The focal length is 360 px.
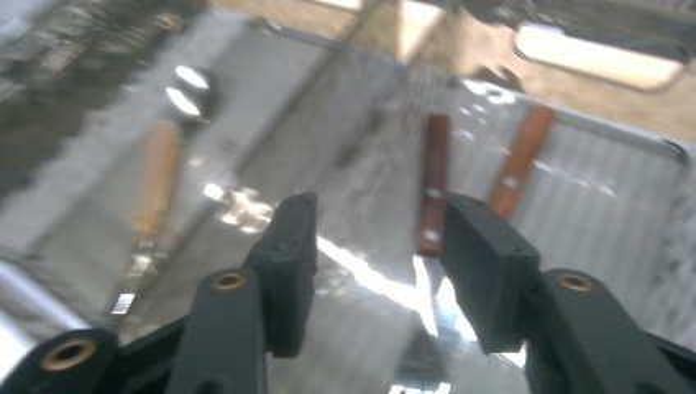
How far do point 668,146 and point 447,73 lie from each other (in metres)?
0.140

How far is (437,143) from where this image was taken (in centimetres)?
22.2

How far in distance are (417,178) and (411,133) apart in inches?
1.11

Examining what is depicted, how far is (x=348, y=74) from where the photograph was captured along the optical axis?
20.5 cm

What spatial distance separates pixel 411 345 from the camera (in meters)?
0.181

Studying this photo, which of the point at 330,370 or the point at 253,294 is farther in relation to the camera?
the point at 330,370

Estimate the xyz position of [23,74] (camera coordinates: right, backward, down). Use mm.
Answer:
(-216, -236, -82)

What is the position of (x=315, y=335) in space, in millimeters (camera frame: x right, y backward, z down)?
(-17, -188, 73)

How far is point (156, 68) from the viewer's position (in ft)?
0.962

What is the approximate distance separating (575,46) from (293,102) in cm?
16.7

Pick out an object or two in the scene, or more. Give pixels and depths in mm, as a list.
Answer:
- brown-handled knife (432,176): 213 mm

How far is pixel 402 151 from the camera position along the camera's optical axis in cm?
22.6

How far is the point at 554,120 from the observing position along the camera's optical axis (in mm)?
234

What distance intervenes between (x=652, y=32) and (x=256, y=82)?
250 millimetres

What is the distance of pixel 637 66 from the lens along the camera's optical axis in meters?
0.195

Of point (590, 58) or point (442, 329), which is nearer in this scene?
point (442, 329)

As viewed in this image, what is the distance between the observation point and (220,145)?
0.258 m

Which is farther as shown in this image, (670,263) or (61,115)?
(61,115)
